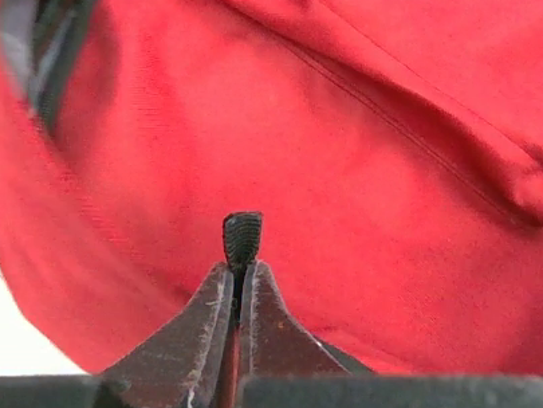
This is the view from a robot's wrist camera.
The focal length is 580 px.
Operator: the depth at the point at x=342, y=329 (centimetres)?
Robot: 26.8 centimeters
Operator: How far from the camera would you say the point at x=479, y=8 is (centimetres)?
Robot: 30.1 centimeters
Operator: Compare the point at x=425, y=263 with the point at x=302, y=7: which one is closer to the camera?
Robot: the point at x=302, y=7
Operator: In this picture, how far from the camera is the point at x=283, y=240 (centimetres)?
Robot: 26.6 centimeters
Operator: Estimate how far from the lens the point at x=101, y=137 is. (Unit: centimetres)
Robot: 24.7 centimeters
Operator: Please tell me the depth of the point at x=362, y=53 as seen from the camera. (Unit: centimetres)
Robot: 25.8 centimeters
